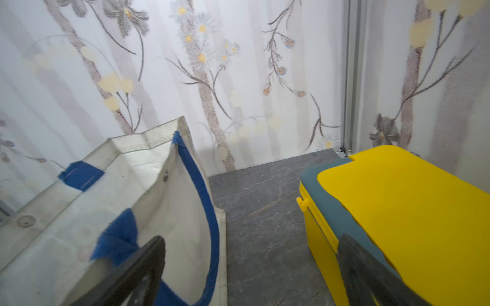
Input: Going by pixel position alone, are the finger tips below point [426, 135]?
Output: Yes.
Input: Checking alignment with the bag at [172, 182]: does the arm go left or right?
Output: Left.
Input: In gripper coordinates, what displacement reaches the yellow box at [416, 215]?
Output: 159 millimeters to the right; 39 millimeters down; 60 millimeters forward.
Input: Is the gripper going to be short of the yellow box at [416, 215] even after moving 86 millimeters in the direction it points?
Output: No.
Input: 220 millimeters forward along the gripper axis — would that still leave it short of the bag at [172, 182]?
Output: No.
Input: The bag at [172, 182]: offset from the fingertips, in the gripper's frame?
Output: 93 millimeters to the left; 37 millimeters down; 104 millimeters forward.
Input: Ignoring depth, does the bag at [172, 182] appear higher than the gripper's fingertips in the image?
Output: Yes.
